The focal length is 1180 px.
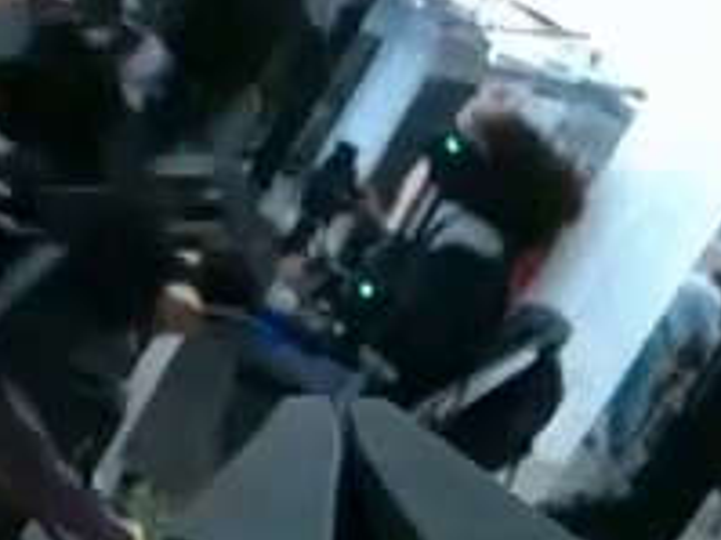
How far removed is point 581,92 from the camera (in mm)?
5041

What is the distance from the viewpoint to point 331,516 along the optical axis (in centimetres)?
8.1

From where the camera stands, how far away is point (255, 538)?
76 millimetres

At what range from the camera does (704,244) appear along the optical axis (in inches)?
205.20
